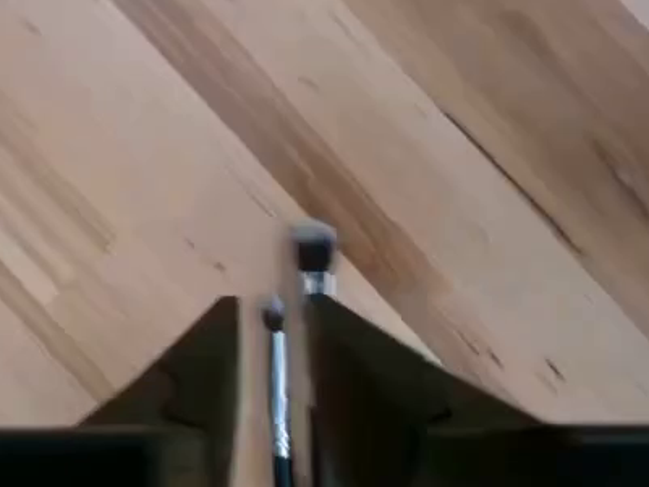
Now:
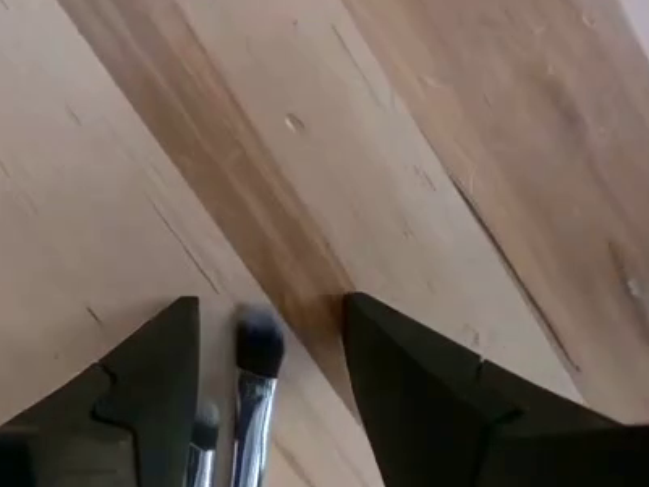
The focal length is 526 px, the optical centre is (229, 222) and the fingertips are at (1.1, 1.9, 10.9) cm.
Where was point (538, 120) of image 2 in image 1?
[508, 50]
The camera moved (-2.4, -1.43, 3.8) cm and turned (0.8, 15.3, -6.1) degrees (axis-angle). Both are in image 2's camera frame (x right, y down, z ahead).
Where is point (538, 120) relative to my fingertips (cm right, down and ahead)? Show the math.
Same point in image 1: (508, 50)
Lens distortion: small
Corrected for the turn = (508, 50) rotated by (-0.8, -15.3, 6.1) degrees = (361, 95)
Shift in x = 361 - 538 = -177 px
Pixels from centre = 361 - 229 = 132 px
Depth = (focal length * move right - pixels from centre * move ahead) / shift = (526 * (-2.4) - 132 * 3.8) / (-177) = (-1262.4 - 501.6) / (-177) = -1764 / (-177) = 10.0 cm
Right of the camera = (x - centre x) * depth / focal length = (538 - 229) * 10.0 / 526 = 5.9 cm
Down from the camera = (y - centre y) * depth / focal length = (120 - 222) * 10.0 / 526 = -1.9 cm
From the fingertips = (right, down, depth) - fingertips = (5.9, -1.9, 10.0) - (1.1, 1.9, 10.9) = (4.8, -3.8, -0.9) cm
Between the fingers? no
